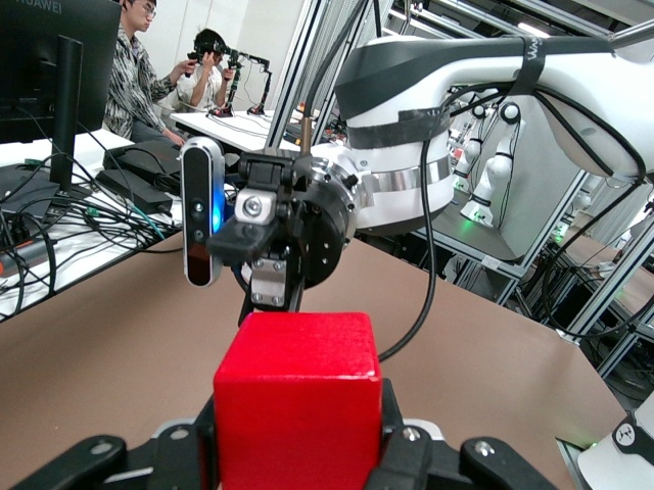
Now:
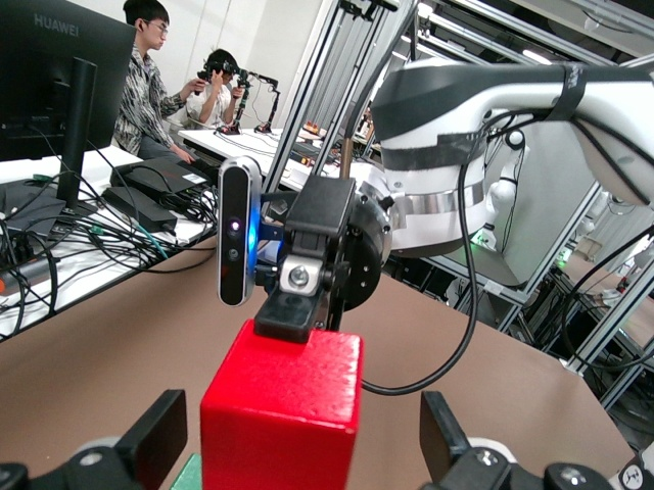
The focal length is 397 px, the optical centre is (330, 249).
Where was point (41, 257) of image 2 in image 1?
[37, 239]
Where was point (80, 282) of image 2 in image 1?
[78, 263]
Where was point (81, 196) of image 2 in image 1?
[74, 180]
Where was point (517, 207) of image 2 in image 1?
[513, 182]
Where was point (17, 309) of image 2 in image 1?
[17, 290]
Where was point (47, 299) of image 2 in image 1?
[46, 280]
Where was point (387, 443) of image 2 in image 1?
hidden
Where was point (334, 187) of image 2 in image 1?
moved
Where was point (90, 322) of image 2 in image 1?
[90, 301]
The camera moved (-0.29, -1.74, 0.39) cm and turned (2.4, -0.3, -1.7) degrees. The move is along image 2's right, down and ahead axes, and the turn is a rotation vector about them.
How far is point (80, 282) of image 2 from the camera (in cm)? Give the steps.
Match in image 1: (78, 263)
Lens distortion: small
Without the rotation = (78, 263) rotated by (-2.4, 0.3, 1.7) degrees = (80, 272)
Shift in y = 272 - 282 = -10 px
Pixels from centre = 272 - 249 = 23 px
Depth = (focal length · move down - pixels from centre · move ahead) / shift = (397 · (-1.74) - 23 · 0.39) / (-10) = (-690.78 - 8.97) / (-10) = -699.75 / (-10) = 70.0 cm
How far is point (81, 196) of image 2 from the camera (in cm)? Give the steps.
Match in image 1: (74, 180)
Lens distortion: small
Without the rotation = (74, 180) rotated by (-2.4, 0.3, 1.7) degrees = (81, 190)
Shift in y = 190 - 196 = -6 px, too small to triangulate
Estimated depth ≈ 95.2 cm
